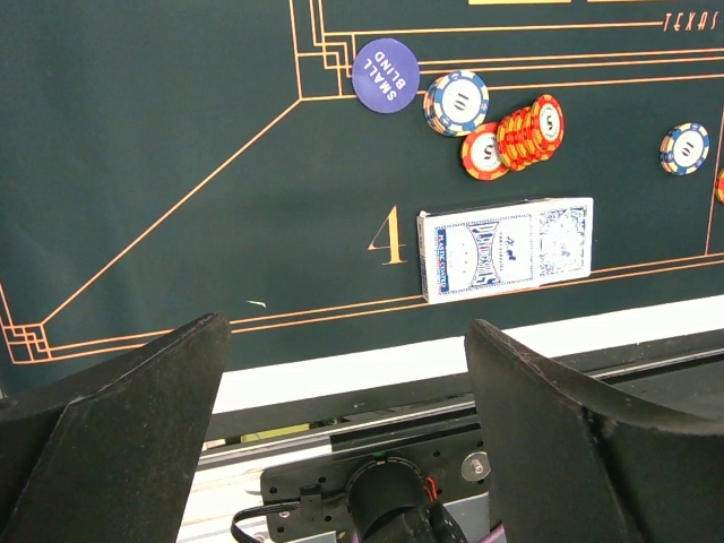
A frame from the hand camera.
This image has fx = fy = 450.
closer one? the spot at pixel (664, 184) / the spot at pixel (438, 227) the spot at pixel (438, 227)
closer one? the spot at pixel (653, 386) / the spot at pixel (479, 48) the spot at pixel (479, 48)
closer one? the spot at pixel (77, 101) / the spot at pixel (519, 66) the spot at pixel (77, 101)
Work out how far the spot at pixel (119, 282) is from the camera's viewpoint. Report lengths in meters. 0.307 m
